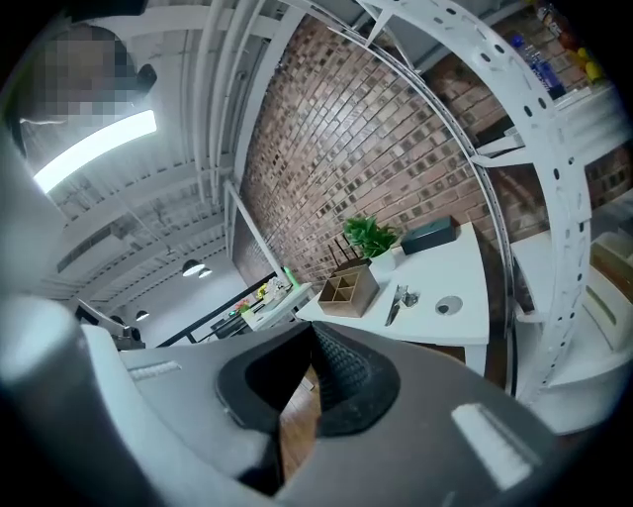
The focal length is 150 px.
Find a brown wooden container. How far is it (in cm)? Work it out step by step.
Pixel: (350, 291)
Endpoints: (333, 315), (366, 265)
Size in the image = √((366 - 333)² + (315 - 265)²) = 60 px
True size ≈ 21.8 cm
Depth = focal length × true size / size in the image = 150 × 21.8 / 60 = 54.5 cm
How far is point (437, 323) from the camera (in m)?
0.249
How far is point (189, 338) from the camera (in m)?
1.344
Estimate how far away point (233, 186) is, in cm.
191.6
